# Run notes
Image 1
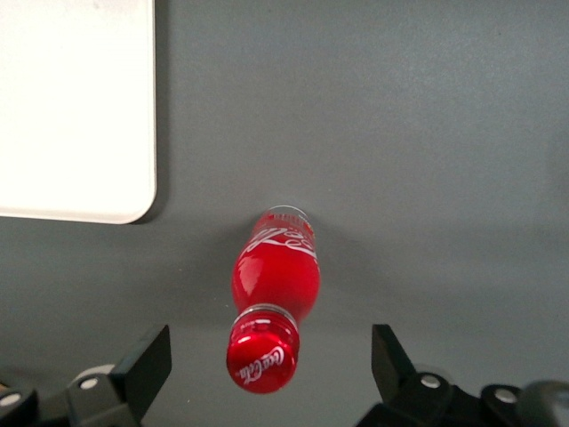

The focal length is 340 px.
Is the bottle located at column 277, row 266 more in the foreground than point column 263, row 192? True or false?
True.

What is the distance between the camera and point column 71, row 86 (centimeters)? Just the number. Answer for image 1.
28

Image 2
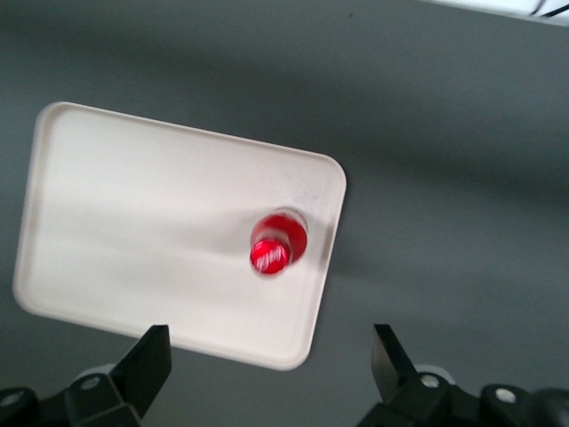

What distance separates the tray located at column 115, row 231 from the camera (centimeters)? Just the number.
42

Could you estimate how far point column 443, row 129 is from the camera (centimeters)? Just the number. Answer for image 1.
29

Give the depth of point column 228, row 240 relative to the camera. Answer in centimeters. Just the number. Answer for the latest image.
42

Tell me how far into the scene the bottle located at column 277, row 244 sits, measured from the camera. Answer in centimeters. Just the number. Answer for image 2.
27

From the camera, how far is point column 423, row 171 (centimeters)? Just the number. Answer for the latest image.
40

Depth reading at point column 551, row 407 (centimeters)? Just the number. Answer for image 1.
30

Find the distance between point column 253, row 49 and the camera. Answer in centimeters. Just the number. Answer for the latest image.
40

